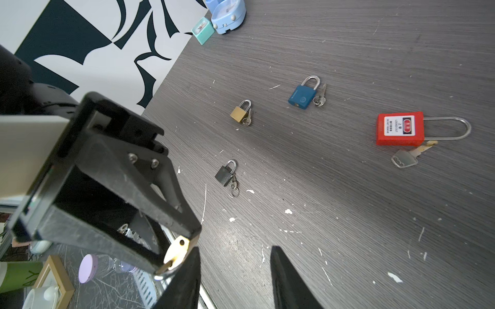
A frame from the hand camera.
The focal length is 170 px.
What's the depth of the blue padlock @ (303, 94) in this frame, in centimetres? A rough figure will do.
32
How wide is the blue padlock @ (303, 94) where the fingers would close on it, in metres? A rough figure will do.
0.04
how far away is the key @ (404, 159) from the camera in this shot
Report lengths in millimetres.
231
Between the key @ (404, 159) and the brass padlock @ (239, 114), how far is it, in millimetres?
282
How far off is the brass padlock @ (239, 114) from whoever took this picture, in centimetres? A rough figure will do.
38
